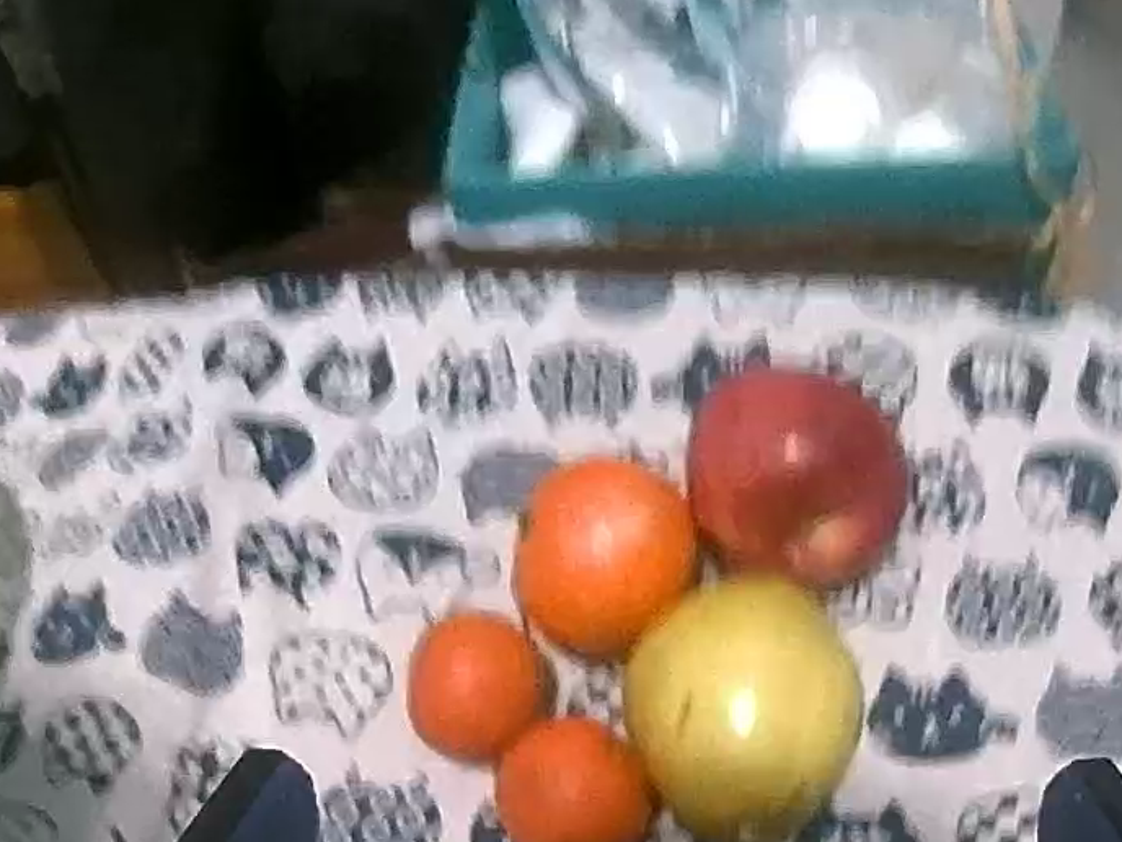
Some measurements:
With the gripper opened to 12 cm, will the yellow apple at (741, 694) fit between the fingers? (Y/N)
Y

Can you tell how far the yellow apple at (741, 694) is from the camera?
25.7 cm

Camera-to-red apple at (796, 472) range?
29.6 cm

